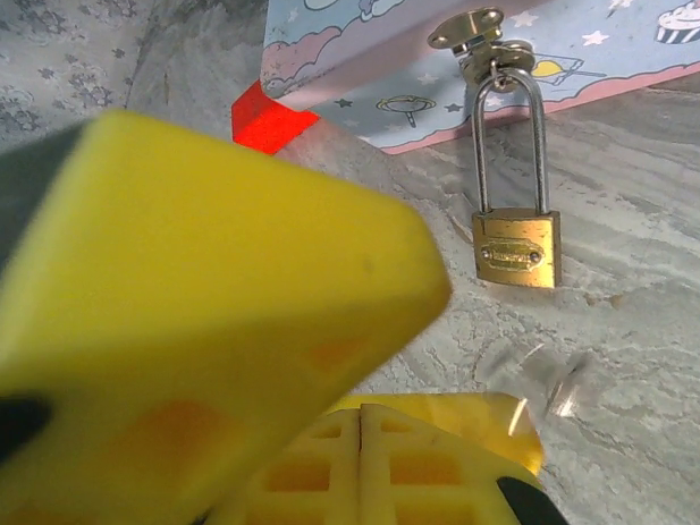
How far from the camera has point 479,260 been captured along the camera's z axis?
0.165 m

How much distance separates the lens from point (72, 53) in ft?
1.729

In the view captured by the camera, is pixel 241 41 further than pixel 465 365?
Yes

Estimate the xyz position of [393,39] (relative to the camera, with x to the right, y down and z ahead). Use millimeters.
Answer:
(13, -67, 131)

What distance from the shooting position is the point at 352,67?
14.7 cm

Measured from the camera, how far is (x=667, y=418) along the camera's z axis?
12.9 centimetres

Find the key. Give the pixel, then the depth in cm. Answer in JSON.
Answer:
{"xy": [541, 381], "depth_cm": 15.6}

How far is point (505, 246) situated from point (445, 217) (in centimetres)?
4.5

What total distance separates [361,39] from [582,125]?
0.285ft

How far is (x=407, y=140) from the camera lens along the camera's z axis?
0.204 metres

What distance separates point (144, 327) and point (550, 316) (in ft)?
0.502

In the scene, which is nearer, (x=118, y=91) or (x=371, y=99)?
(x=371, y=99)

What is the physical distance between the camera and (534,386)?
0.515 feet

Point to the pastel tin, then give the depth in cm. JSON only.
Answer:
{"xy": [365, 58], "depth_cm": 14.2}

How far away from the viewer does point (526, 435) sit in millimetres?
92

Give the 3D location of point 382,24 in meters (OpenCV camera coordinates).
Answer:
(0.010, -0.073, 0.134)

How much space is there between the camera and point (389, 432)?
80 millimetres

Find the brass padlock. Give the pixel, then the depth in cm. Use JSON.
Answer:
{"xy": [516, 248], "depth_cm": 15.2}

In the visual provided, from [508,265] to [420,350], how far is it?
5.8 cm

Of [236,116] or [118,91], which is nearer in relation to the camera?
[236,116]
